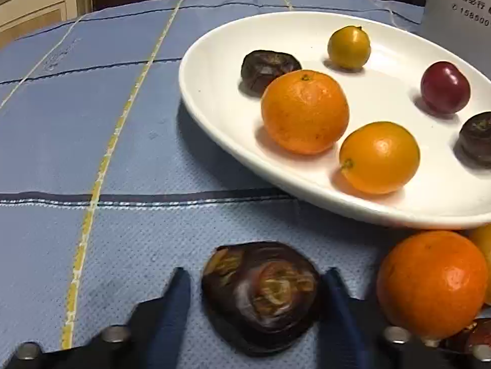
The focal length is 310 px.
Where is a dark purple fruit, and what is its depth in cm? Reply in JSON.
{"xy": [261, 289], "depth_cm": 10.2}
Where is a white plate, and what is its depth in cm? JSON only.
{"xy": [448, 193], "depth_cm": 15.5}
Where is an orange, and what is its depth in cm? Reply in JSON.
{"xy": [431, 280], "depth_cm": 9.1}
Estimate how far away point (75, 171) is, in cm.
16.7
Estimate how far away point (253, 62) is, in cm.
19.2
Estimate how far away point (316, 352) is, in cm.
11.0
